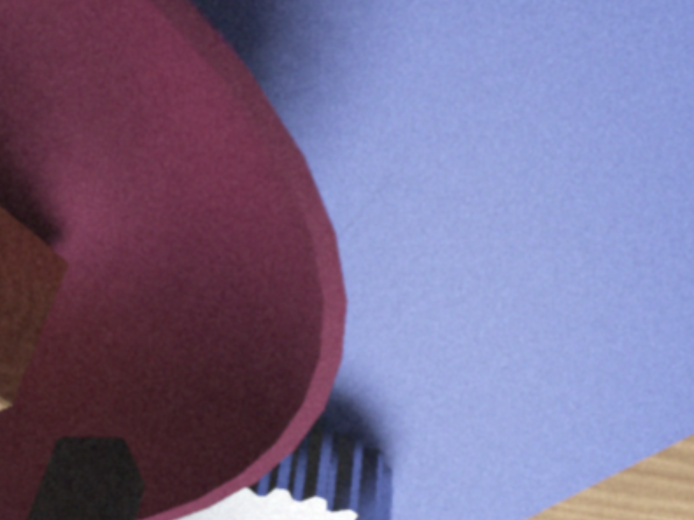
Please estimate how far the point at column 405, row 412 lies from the bowl at pixel column 49, row 130. Answer: about 0.090 m
Please estimate how far the point at column 361, row 147 lies from the point at column 244, row 328. Answer: about 0.033 m
Please estimate how far the gear at pixel column 298, row 512 lies from the point at column 247, row 358. Answer: about 0.051 m
Please estimate how far the point at column 170, row 261 lies from the point at column 505, row 247. Answer: about 0.055 m
distance from camera to the bowl at pixel column 49, row 130? Answer: about 0.144 m
What distance separates the gear at pixel column 298, row 512 from the camera? Answer: about 0.187 m
Out of the point at column 405, row 412 and the point at column 41, row 149, which one is the farther away? Answer: the point at column 405, row 412
depth from camera for the point at column 361, row 147 Answer: about 0.146 m
